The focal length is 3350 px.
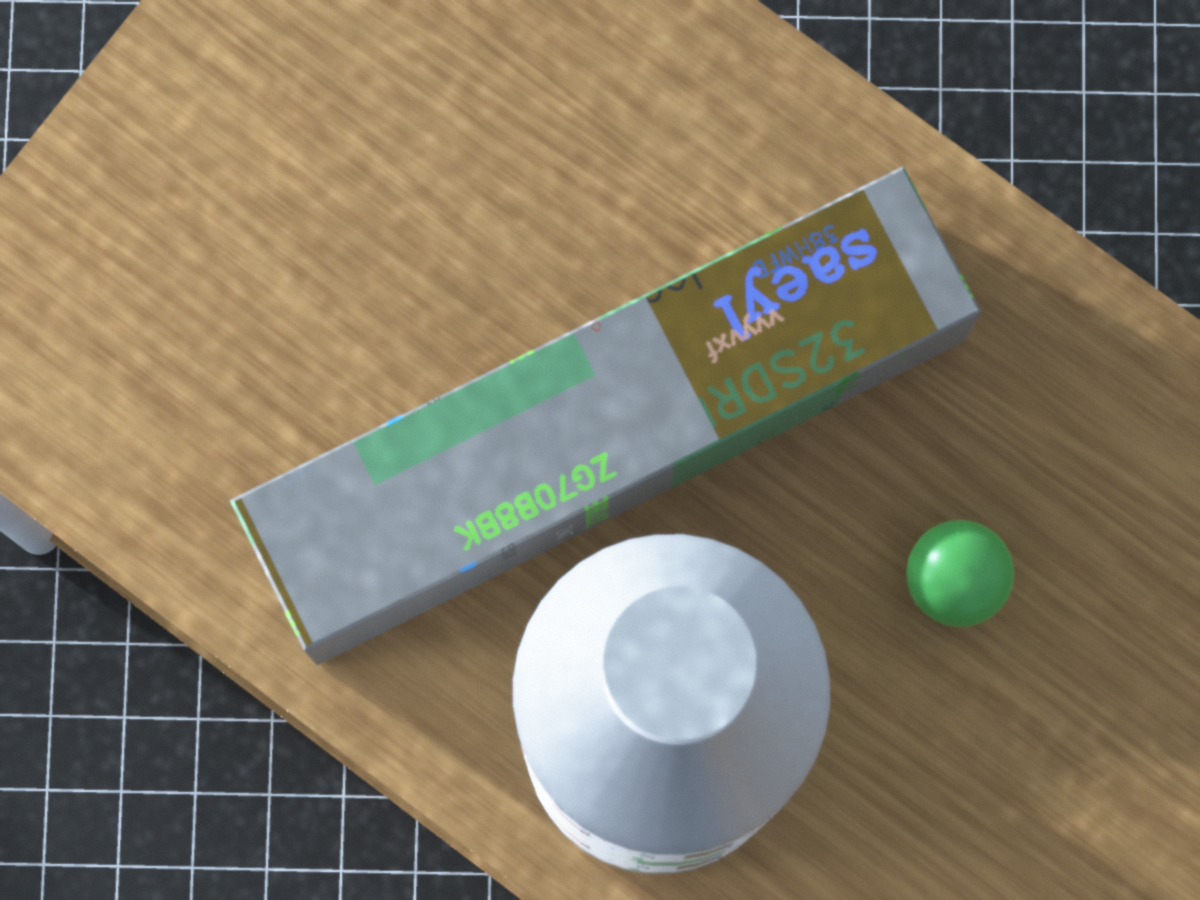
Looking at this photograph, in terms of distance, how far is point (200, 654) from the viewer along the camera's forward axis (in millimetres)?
1167

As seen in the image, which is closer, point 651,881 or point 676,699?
point 676,699

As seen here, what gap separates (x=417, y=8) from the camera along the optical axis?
894 mm

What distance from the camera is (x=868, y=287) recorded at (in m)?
0.84

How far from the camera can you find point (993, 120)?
121.4 centimetres

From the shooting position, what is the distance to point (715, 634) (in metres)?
0.65

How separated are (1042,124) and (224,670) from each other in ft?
1.16

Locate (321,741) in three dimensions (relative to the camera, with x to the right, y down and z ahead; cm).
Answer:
(-9.7, 10.1, 116.2)

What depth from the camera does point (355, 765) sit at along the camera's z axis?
1.16m

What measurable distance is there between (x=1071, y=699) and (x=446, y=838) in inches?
13.67

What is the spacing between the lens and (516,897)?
1169 mm

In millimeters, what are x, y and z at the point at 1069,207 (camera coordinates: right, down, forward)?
(169, -87, 1209)

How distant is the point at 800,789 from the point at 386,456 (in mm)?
138

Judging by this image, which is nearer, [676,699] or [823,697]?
[676,699]

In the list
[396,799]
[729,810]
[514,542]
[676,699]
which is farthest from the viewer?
[396,799]

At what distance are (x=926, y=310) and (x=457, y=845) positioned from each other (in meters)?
0.38

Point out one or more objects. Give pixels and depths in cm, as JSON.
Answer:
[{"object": "ball", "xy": [960, 573], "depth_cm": 84.3}, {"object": "bottle", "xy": [669, 701], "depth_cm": 65.1}]

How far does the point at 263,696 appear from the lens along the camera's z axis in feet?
3.82
